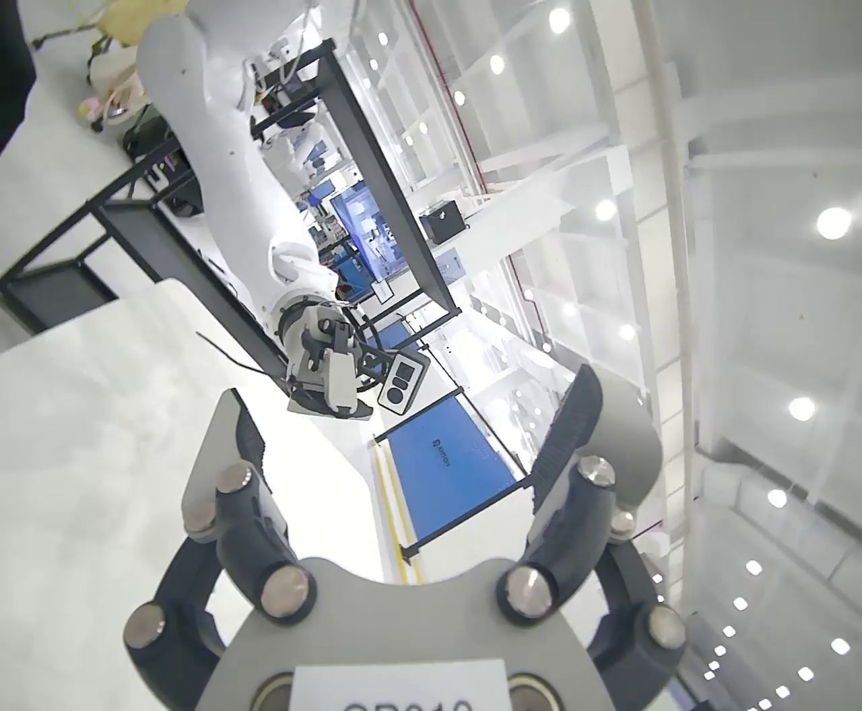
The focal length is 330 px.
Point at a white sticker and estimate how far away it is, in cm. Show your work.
Position in the image: (447, 685)
Endpoints: (292, 685), (507, 685)
Size in pixels = 507 - 292 = 215 px
Physical size ≈ 3.4 cm
Depth = focal length * physical size / size in pixels = 330 * 3.4 / 215 = 5.2 cm
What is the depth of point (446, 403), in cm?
292.2
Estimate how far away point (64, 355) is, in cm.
27.4
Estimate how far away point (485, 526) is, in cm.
205.5
